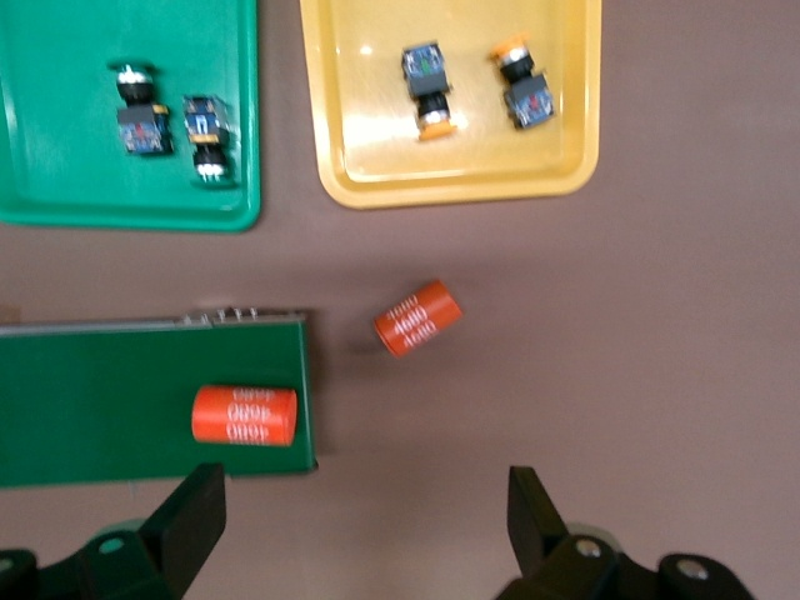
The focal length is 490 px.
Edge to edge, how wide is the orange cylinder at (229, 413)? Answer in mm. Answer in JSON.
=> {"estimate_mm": 50}
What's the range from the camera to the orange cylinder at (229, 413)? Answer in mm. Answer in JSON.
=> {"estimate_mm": 427}
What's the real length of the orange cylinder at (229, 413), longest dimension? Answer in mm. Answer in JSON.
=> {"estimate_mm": 89}
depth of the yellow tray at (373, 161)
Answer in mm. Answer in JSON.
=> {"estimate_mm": 473}
